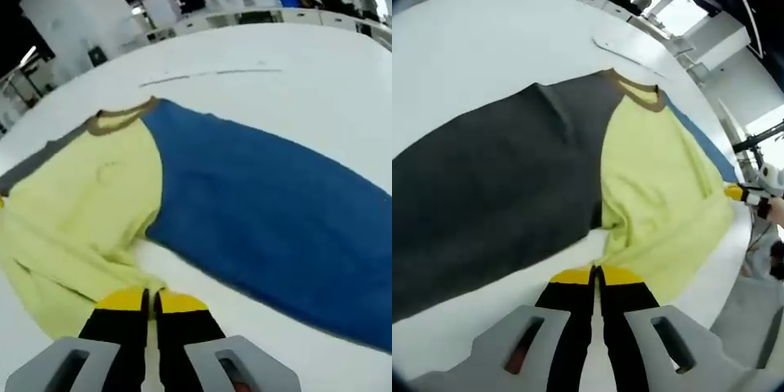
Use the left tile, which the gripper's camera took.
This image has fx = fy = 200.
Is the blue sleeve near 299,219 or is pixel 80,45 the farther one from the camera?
pixel 80,45
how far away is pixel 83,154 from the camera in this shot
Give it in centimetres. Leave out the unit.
25.1
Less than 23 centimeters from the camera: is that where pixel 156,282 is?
Yes
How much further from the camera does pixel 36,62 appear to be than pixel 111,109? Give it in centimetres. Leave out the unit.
274.8
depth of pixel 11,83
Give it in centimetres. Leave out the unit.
310.6
